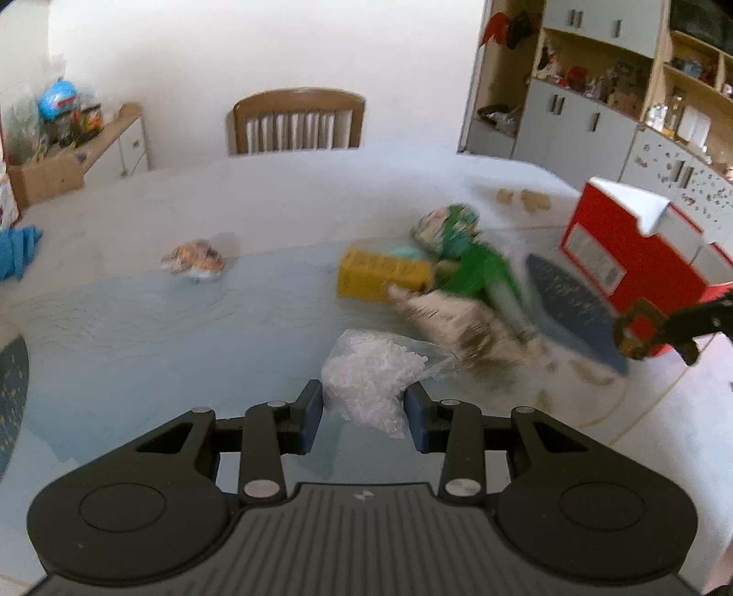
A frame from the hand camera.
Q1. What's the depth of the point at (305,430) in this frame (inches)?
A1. 4.0

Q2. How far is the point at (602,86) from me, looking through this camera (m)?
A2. 1.673

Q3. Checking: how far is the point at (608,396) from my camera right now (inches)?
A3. 9.4

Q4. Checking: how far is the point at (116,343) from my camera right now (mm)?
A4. 231

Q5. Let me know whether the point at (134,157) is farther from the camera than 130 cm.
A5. No.

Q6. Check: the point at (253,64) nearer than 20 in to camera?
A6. No.

